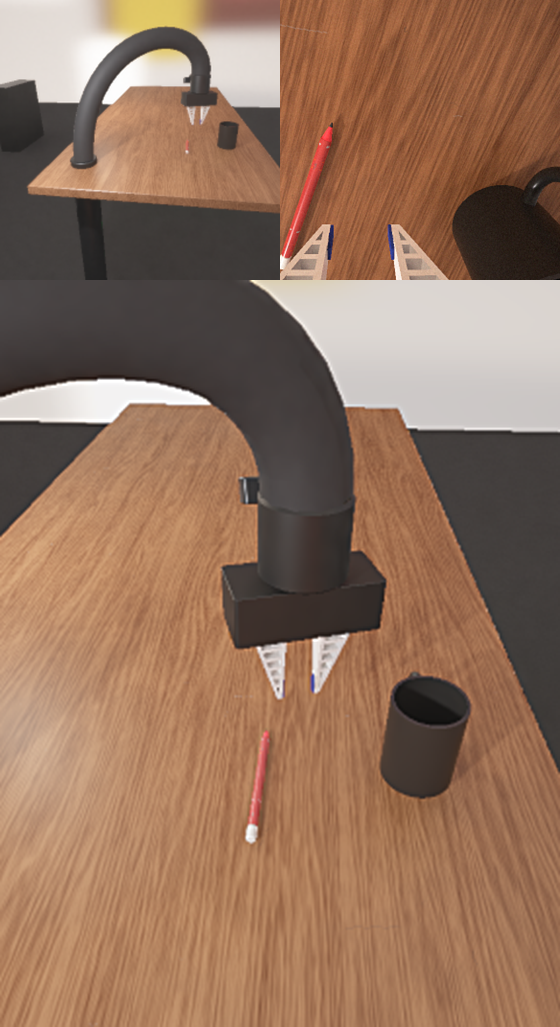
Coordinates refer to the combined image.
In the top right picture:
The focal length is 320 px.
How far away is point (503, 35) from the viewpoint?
0.223m

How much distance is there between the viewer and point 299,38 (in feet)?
0.657

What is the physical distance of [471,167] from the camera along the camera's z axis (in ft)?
0.832

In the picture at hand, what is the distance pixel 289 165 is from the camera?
22.9cm

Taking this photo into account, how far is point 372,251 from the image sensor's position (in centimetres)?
26.7

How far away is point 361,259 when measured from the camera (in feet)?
0.879

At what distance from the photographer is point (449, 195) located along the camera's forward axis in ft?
0.851

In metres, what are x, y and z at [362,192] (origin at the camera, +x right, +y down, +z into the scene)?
(-0.045, 0.041, 0.246)

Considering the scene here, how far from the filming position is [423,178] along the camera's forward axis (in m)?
0.251

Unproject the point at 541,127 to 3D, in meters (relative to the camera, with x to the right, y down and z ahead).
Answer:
(0.084, -0.009, 0.251)
